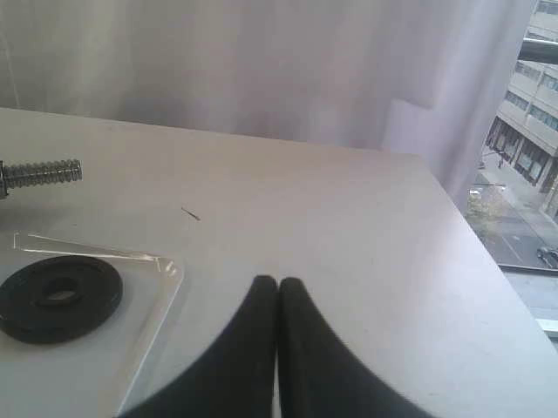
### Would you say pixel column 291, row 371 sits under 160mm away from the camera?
yes

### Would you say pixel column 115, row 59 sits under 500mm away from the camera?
no

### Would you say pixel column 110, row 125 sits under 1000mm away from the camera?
yes

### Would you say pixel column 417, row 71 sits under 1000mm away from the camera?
yes

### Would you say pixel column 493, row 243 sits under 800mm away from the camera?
no

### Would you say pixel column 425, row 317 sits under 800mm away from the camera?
yes

